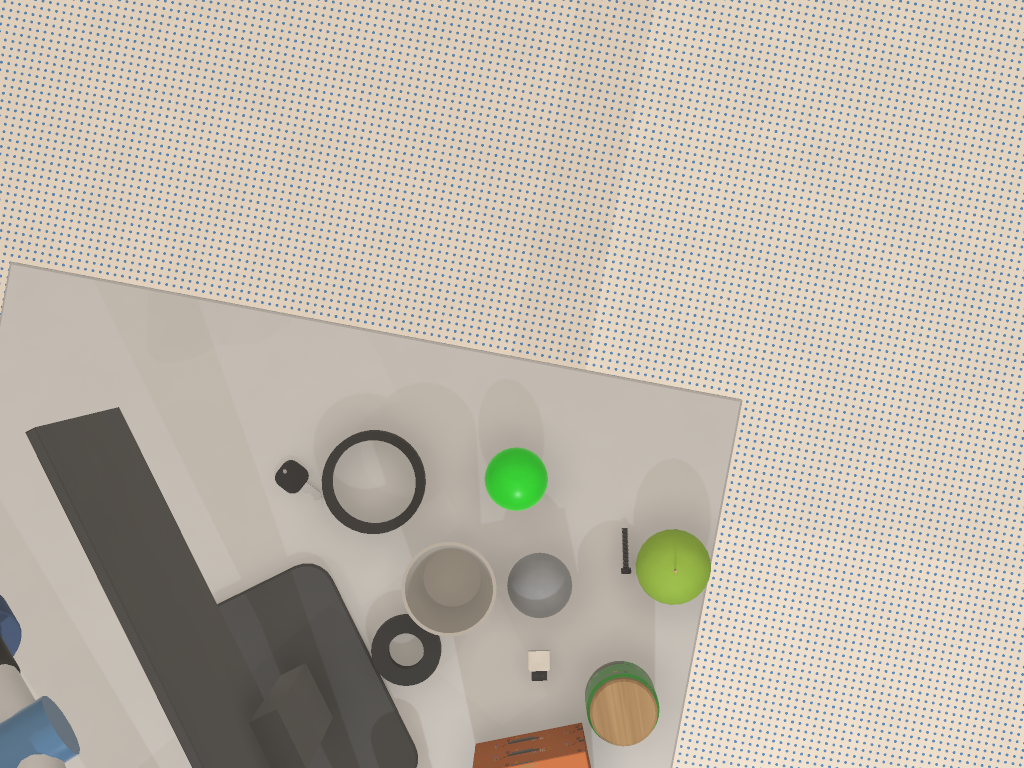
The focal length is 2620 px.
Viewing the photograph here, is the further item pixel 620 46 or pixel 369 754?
pixel 620 46

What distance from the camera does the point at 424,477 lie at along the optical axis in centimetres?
234.1

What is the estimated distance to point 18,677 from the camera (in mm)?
2033

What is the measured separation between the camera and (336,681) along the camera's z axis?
92.94 inches

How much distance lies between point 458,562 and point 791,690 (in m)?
0.96

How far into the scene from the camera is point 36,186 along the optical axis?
3201mm

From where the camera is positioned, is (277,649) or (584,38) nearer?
(277,649)

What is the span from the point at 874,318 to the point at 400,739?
3.524ft

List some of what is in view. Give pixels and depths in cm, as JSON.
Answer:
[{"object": "plug", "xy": [539, 664], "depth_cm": 236.1}]

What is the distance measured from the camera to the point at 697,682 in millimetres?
3212

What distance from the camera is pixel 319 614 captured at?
2359mm

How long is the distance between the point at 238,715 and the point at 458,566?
350 millimetres

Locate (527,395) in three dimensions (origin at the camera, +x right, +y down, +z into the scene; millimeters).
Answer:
(14, 10, 2362)

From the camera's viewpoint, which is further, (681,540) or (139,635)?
(681,540)

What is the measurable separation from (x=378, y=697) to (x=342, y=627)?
0.233ft

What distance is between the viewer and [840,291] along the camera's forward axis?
3197 millimetres

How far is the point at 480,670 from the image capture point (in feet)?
7.77

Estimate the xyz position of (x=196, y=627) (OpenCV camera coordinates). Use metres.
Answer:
(-0.250, 0.193, 2.078)
